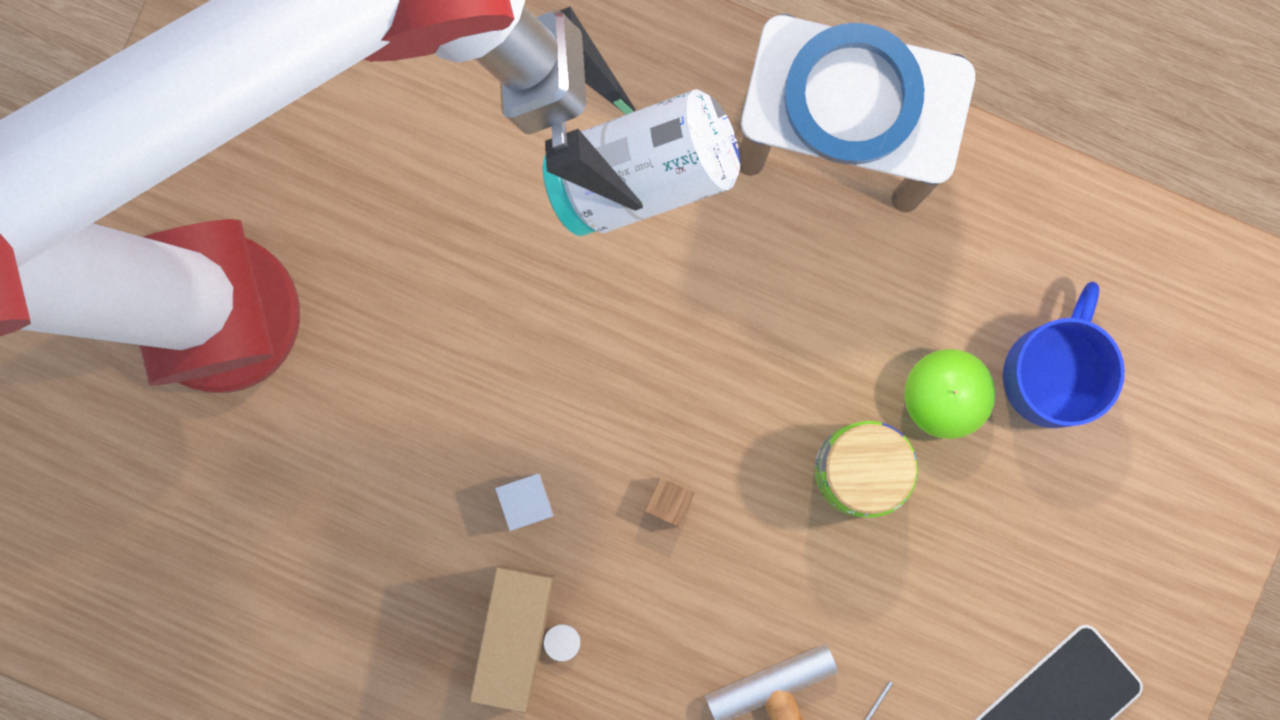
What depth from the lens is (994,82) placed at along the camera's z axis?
119.90 inches

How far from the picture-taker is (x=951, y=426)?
7.207 feet

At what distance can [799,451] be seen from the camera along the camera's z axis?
225.4 centimetres

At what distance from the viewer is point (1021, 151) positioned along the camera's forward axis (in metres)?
2.267

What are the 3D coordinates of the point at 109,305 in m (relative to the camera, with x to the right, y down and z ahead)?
(-0.350, -0.036, 1.765)

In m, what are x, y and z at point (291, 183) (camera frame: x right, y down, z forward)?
(-0.295, -0.149, 2.265)

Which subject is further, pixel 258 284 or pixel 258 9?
pixel 258 284

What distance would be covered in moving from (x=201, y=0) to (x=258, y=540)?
461 millimetres

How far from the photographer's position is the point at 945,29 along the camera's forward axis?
3048mm

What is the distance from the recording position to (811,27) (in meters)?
2.069

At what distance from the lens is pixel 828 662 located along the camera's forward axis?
7.280ft

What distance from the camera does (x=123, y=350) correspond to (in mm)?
2258

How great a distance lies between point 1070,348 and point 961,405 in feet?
0.422

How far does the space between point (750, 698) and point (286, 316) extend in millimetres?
499

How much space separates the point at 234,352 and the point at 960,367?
0.589 m

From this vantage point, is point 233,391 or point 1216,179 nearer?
point 233,391

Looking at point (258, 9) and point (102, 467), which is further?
point (102, 467)

